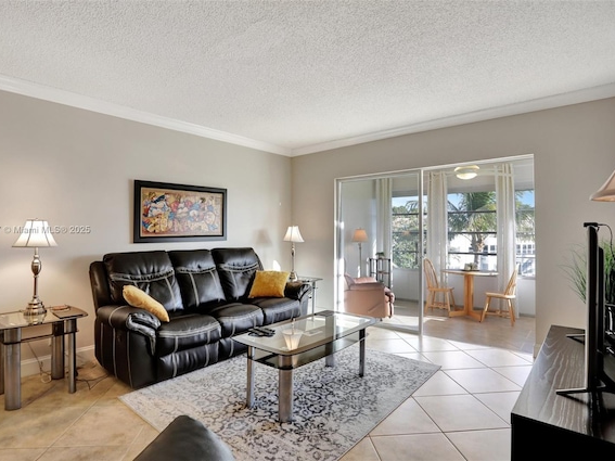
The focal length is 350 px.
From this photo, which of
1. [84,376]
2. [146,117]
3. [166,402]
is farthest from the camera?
[146,117]

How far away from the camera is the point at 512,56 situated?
2.76 meters

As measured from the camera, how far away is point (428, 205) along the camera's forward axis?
644cm

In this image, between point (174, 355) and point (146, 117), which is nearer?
point (174, 355)

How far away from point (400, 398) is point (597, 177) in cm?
281

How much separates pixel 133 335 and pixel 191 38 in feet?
7.53

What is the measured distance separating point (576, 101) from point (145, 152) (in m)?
4.55

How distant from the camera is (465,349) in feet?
13.0

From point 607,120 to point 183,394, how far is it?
14.8ft

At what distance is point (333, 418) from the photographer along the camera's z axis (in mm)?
2441

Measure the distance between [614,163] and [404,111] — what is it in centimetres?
201

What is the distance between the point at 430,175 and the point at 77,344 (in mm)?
5765

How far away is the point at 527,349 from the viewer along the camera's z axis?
3.97 metres

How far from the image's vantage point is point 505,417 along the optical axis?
2.48m

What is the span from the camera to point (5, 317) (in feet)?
8.97

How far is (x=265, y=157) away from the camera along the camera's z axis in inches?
215

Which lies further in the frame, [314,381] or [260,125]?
[260,125]

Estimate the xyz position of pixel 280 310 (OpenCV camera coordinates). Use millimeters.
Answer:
(-310, 908, 3940)

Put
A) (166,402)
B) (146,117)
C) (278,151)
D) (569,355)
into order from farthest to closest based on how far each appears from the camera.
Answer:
(278,151) > (146,117) > (166,402) > (569,355)

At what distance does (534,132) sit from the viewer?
3750 mm

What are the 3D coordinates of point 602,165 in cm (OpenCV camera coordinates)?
(279, -62, 338)

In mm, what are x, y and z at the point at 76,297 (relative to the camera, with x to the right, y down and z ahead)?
(-2323, 676, 3444)

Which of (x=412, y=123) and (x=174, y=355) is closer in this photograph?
(x=174, y=355)
